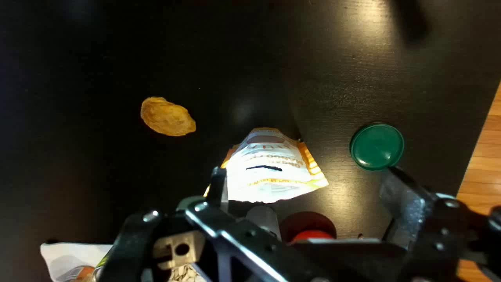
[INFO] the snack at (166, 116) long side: 9.7 cm
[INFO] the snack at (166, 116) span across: 5.8 cm
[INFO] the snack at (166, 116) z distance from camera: 48.6 cm
